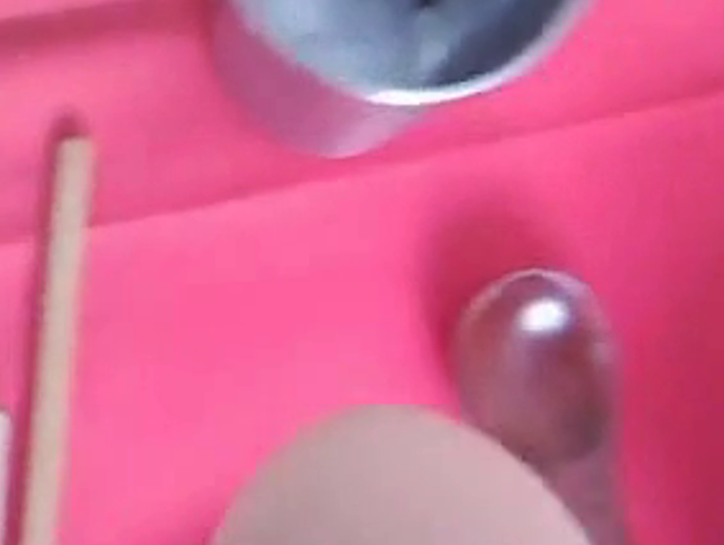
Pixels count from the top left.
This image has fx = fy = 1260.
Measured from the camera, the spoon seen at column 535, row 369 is 303 mm away.
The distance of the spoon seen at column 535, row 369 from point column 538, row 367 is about 1 mm.
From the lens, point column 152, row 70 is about 303 mm away.
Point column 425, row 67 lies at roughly 320 mm from the camera.
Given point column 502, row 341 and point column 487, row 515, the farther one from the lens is point column 502, row 341.
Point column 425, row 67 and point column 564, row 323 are 73 mm apart.
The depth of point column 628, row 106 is 329 mm.
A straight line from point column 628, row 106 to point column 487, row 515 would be 233 mm long.
